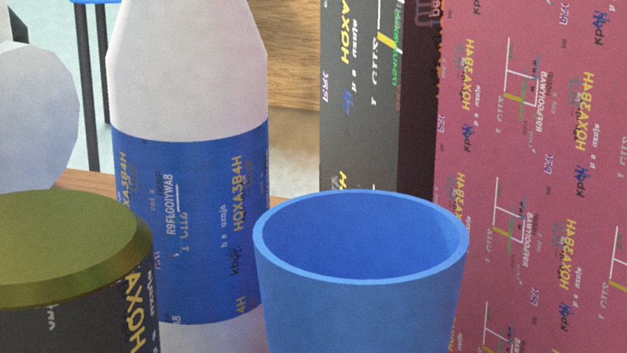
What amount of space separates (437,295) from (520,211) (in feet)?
0.207

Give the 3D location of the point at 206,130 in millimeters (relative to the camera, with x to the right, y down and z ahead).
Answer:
(-38, -16, 341)

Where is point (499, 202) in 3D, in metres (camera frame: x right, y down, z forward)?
(0.067, 0.009, 0.345)

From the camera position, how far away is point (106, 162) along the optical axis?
2.489 meters

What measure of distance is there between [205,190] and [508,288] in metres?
0.116

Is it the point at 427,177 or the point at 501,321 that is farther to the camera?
the point at 427,177

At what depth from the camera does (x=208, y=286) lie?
0.365 m

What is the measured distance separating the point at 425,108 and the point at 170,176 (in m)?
0.109

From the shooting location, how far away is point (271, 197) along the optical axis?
0.580 meters

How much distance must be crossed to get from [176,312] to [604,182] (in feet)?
0.543

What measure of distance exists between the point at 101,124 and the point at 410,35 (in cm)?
246.9

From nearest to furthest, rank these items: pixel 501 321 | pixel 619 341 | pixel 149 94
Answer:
1. pixel 619 341
2. pixel 149 94
3. pixel 501 321

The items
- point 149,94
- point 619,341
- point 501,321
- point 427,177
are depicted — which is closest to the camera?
point 619,341

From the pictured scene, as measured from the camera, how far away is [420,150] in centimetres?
39.5

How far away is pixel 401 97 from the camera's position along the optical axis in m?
0.383

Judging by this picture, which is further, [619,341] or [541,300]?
[541,300]

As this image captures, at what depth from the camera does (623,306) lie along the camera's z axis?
31.2cm

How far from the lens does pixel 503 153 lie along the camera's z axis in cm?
33.8

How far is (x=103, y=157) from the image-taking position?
8.269ft

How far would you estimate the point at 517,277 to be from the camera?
347 millimetres

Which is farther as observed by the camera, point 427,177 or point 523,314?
point 427,177

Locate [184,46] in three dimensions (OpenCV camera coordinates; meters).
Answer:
(-0.045, -0.045, 0.332)

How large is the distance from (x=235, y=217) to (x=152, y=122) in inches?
1.89
